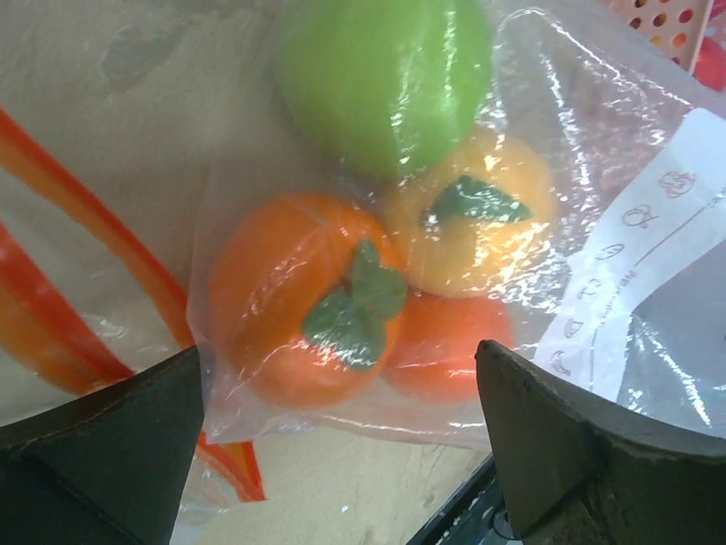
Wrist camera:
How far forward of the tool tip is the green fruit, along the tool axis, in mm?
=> about 64 mm
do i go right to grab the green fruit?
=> yes
